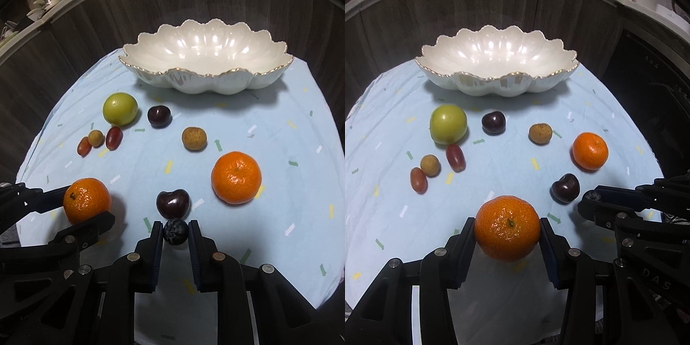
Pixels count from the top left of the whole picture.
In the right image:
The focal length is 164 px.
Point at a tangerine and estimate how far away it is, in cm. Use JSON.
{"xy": [506, 228], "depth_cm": 9.6}
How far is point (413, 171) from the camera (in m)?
0.16
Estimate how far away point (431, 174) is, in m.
0.17
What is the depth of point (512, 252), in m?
0.10
